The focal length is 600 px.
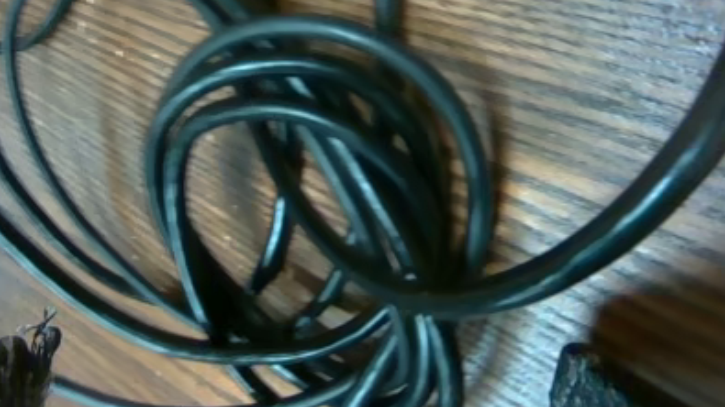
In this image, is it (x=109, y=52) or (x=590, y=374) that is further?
(x=109, y=52)

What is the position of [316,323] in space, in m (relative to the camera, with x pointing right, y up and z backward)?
(-0.011, -0.028, -0.143)

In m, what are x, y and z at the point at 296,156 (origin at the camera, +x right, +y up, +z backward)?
(-0.014, 0.010, -0.125)

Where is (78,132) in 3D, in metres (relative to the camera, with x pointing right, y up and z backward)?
(-0.093, 0.023, -0.185)

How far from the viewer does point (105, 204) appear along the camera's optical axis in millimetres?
187

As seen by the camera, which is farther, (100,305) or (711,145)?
(100,305)

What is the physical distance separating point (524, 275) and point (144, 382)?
0.165 m

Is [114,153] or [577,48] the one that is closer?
[577,48]

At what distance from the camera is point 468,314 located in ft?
0.292

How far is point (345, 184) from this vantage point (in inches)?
4.14

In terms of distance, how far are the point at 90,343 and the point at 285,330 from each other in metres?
0.118

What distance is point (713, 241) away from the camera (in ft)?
0.295

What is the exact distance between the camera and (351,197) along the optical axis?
4.16 inches

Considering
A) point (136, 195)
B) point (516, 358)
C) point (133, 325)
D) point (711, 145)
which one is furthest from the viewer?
point (136, 195)

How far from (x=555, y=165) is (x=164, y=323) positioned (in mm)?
134

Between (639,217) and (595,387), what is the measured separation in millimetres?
32

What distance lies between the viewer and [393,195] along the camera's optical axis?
0.337 feet

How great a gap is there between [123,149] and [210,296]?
0.061 m

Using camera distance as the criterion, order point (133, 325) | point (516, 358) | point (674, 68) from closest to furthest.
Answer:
point (674, 68), point (516, 358), point (133, 325)

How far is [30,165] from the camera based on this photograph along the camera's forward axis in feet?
0.697

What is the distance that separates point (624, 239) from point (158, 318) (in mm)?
152

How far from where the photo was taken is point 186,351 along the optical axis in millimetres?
142

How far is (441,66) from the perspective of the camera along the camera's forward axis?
0.106m
